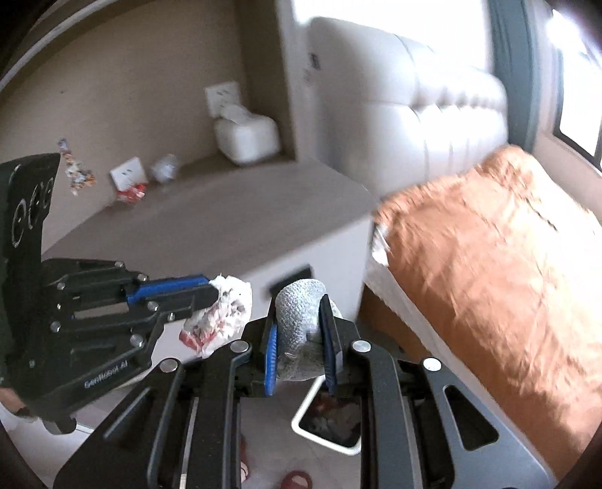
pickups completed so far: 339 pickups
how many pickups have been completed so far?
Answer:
339 pickups have been completed so far.
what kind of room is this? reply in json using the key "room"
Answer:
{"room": "bedroom"}
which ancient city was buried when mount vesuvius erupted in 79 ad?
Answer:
pompeii was buried by the eruption of mount vesuvius.
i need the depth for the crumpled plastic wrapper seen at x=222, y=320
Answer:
The depth is 16cm.
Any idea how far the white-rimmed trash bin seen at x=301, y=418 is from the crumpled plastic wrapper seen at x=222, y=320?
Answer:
Estimated: 55cm.
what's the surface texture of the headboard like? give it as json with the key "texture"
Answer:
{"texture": "padded and tufted"}
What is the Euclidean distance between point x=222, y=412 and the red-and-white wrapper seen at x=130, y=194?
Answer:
Just about 54cm.
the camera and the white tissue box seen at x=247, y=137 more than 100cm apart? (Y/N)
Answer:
N.
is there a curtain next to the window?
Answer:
yes, there is
